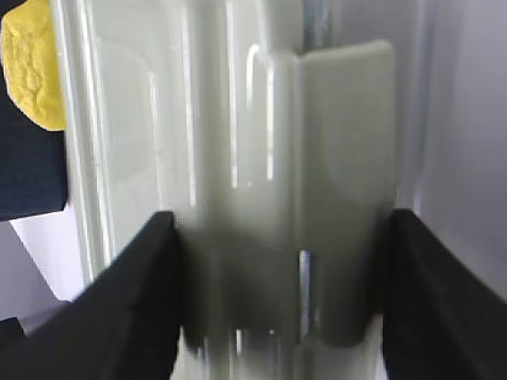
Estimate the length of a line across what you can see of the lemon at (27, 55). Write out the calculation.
Real size ~ 5.9 cm
Opposite edges: (21, 5), (37, 124)
Size in the image = sqrt((37 - 21)**2 + (124 - 5)**2) = 120 px
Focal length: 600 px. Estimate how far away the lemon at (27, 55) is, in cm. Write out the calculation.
Depth = focal length * real size / size in the image = 600 * 5.9 / 120 = 29.5 cm
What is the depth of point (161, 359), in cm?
9.5
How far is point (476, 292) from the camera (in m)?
0.087
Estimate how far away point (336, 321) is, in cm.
10.3
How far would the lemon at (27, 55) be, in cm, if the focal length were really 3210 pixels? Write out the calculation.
Depth = focal length * real size / size in the image = 3210 * 5.9 / 120 = 157.8 cm
